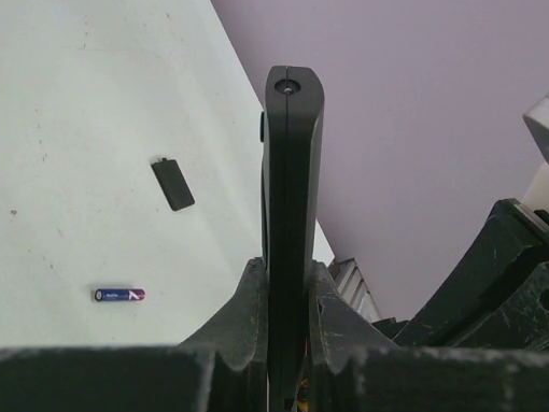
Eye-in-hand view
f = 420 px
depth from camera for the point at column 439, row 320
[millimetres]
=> Its depth is about 181 millimetres.
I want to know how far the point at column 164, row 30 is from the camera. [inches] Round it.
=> About 23 inches.
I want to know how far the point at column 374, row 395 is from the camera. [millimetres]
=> Roughly 37 millimetres from the viewpoint.
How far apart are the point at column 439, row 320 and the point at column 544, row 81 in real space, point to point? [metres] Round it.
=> Just about 0.63 metres.
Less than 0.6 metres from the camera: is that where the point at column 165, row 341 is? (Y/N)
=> Y
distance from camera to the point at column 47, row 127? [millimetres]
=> Depth: 365 millimetres.
